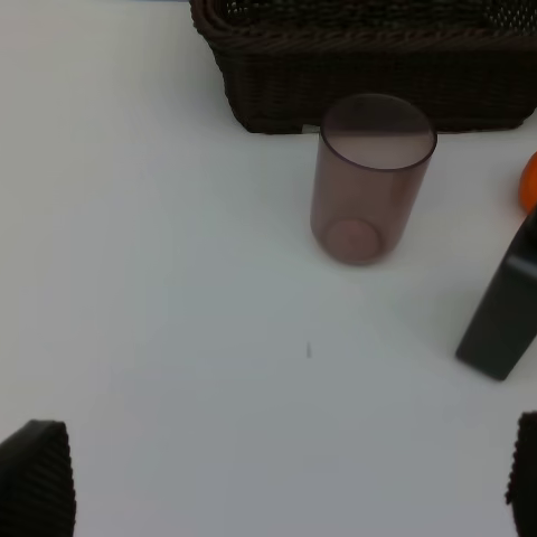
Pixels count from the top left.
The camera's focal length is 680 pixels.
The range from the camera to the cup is 15.2 inches.
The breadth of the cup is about 2.5 inches.
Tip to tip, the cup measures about 4.4 inches.
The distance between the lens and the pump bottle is 13.3 inches.
